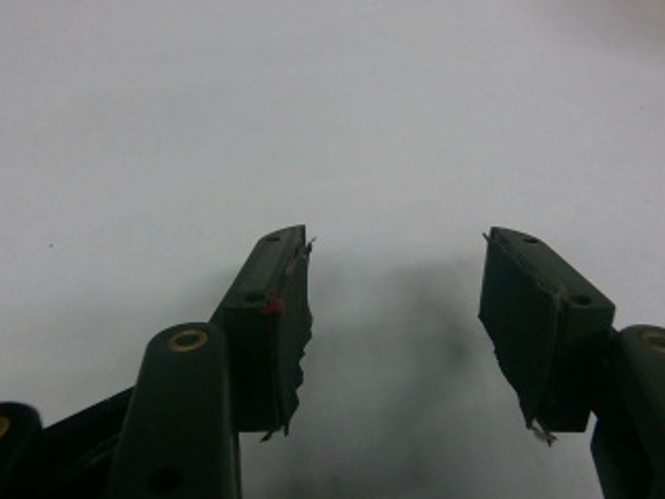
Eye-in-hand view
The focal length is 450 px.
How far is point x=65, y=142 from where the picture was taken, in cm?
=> 15.4 cm from the camera.
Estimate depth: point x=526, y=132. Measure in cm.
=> Somewhere near 15.1 cm.
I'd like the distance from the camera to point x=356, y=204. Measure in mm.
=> It's 137 mm away.
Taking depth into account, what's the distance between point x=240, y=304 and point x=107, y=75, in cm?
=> About 14.3 cm, straight-line.
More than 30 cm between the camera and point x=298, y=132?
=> no
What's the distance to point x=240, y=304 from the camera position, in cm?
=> About 7.0 cm.
